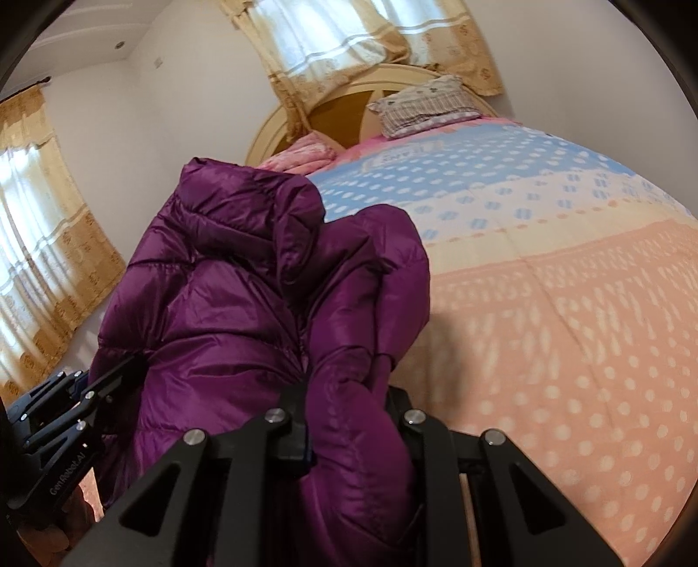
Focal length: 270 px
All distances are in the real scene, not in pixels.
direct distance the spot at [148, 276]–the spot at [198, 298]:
0.04 metres
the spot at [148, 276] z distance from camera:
0.13 metres
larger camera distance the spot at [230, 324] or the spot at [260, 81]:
The spot at [260, 81]
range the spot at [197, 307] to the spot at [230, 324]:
0.02 metres
